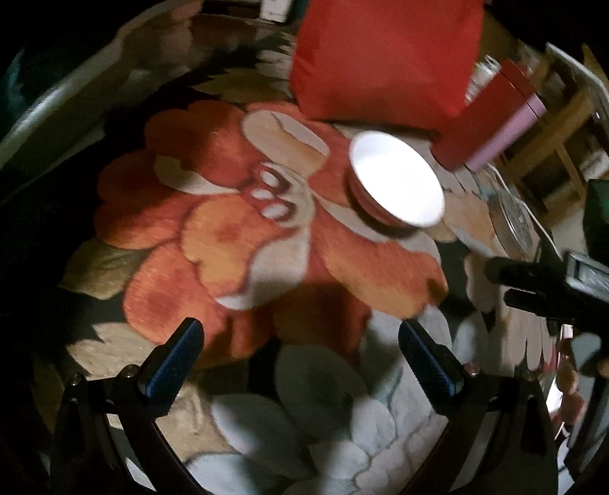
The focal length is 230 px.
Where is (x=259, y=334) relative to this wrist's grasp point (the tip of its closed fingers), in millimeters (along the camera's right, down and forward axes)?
(-34, 27, 38)

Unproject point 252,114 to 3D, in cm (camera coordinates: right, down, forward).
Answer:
(-6.3, -17.2, 24.8)

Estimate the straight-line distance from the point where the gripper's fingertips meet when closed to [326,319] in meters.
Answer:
0.062

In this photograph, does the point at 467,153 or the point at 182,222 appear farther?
the point at 467,153

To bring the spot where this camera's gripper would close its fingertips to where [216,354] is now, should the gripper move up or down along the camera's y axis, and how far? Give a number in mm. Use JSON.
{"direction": "down", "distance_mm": 40}

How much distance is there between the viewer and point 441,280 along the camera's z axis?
0.233m

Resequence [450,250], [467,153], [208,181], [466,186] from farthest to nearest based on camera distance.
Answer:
[466,186]
[467,153]
[450,250]
[208,181]

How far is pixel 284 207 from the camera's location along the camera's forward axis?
212 millimetres

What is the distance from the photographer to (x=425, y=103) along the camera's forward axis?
23.6cm

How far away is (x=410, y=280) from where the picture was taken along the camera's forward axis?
0.726ft

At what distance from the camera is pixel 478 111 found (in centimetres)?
21.4

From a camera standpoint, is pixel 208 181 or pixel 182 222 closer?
pixel 182 222

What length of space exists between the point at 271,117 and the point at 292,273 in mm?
198

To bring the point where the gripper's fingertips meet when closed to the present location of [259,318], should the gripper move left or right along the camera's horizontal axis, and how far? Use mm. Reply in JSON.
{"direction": "left", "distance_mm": 34}

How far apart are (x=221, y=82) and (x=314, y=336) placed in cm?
35.0

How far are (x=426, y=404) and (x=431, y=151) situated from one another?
367 mm

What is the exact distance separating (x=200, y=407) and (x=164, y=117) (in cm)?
30.5

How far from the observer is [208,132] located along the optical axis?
22.2 cm

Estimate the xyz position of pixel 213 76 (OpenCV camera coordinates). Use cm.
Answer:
(-13.8, -27.1, 26.2)

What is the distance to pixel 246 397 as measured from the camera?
148 millimetres

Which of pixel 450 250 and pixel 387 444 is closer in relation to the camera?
pixel 387 444

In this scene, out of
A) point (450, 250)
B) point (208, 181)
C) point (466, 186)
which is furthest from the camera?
point (466, 186)

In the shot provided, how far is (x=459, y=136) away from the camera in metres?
0.264

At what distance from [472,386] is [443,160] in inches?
14.35

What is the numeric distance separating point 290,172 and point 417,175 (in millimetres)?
140

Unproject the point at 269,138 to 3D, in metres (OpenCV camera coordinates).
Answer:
(-0.038, -0.130, 0.240)

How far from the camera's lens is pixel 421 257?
0.236 meters
